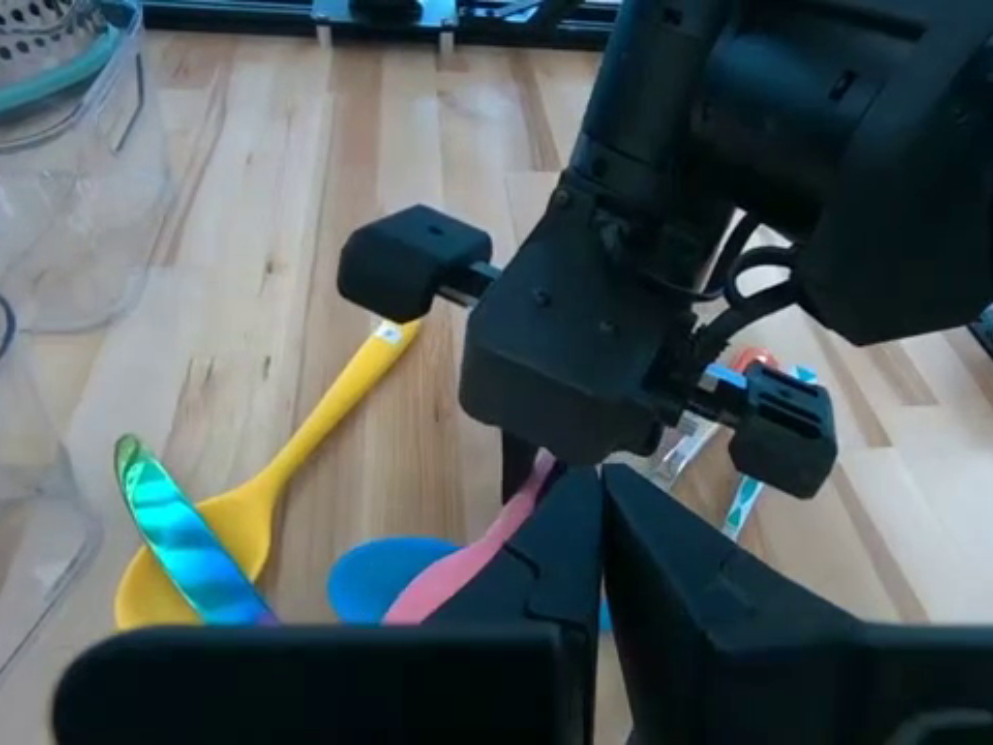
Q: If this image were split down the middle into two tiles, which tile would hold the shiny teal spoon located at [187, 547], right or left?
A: Left
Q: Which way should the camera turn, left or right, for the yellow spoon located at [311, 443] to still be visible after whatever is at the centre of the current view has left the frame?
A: Left
